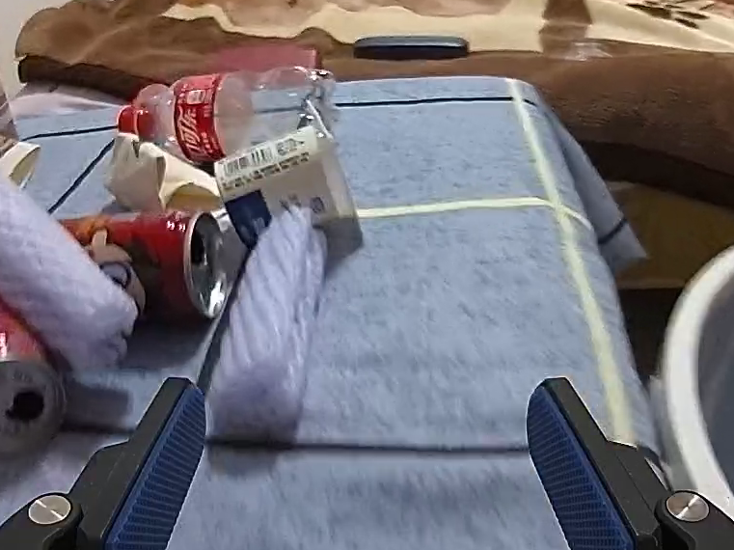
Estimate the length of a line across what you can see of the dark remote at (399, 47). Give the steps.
Real size: about 14.5 cm
Opposite edges: (352, 49), (469, 46)
Apparent size = sqrt((469 - 352)^2 + (49 - 46)^2) = 117 px
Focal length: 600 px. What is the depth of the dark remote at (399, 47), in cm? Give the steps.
Distance = focal length * real size / apparent size = 600 * 14.5 / 117 = 74.4 cm
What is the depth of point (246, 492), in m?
0.184
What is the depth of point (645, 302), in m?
0.652
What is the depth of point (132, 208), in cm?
33.8
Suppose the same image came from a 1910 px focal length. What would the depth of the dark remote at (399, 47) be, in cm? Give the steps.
Distance = focal length * real size / apparent size = 1910 * 14.5 / 117 = 236.7 cm
